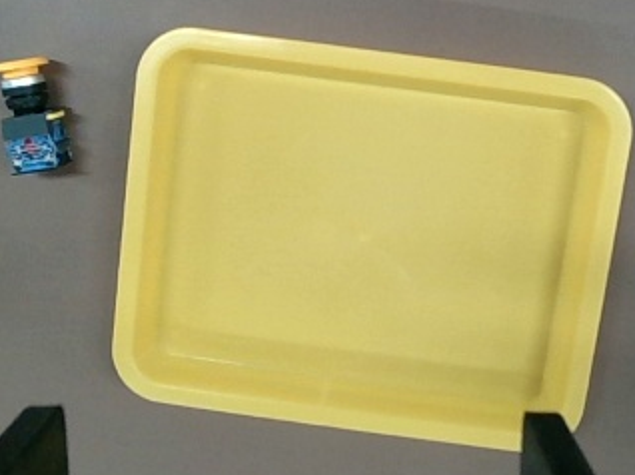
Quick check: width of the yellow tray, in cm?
roughly 33.2 cm
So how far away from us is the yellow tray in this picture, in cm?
roughly 55.4 cm
